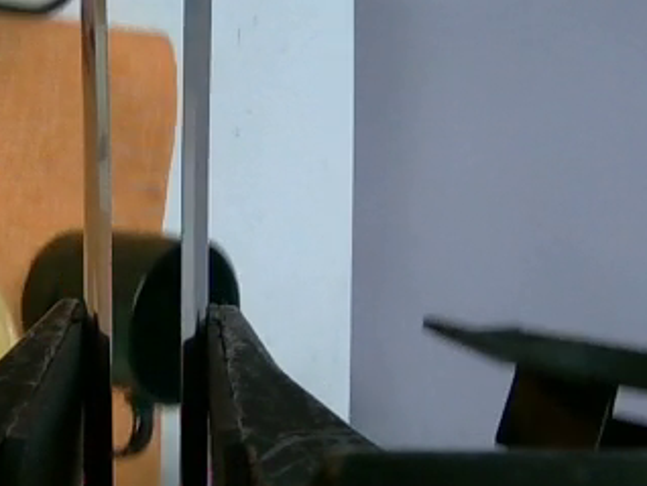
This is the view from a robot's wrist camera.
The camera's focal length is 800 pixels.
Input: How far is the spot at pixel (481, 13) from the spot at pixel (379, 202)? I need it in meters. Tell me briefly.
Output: roughly 0.197 m
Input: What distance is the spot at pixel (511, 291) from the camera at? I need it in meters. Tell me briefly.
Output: It's about 0.768 m away.
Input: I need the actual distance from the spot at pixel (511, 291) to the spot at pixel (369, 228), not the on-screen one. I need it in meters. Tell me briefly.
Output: Estimated: 0.146 m.
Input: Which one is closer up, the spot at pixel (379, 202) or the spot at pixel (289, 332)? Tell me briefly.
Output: The spot at pixel (289, 332) is closest.
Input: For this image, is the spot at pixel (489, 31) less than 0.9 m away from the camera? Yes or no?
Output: Yes.
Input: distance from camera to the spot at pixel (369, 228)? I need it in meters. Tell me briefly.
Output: Looks like 0.818 m.
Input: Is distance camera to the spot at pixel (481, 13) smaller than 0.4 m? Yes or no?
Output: No.
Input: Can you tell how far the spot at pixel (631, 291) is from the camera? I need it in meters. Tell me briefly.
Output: Maybe 0.724 m.
